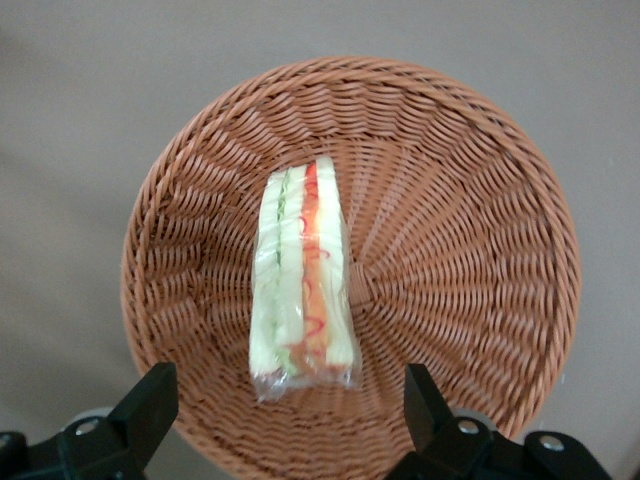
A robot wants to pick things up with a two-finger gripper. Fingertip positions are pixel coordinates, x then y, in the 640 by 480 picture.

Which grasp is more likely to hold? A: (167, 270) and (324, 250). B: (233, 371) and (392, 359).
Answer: B

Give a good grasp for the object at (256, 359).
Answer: [[219, 309], [386, 292]]

